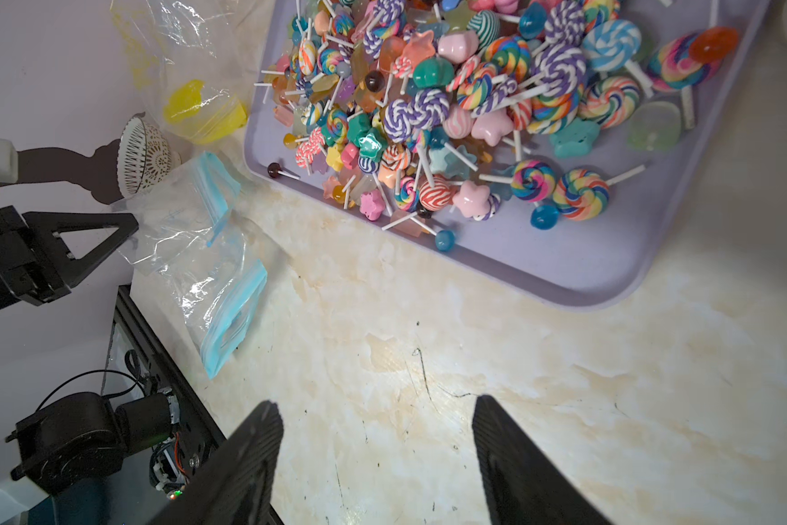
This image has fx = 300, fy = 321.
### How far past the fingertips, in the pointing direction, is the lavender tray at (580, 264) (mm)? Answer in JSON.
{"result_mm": 94}

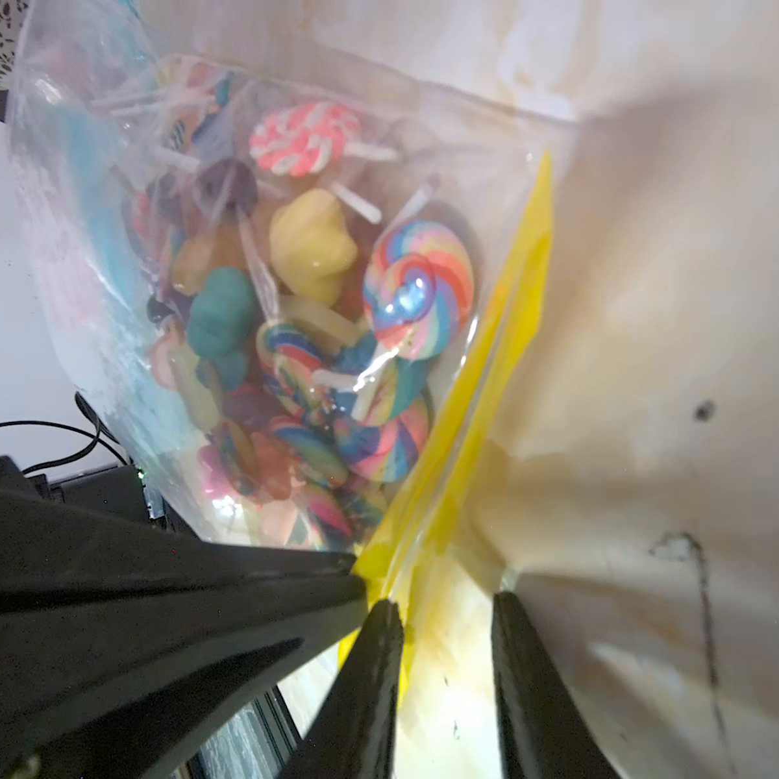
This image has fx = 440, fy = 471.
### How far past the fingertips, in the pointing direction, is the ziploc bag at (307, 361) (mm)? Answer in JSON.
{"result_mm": 32}

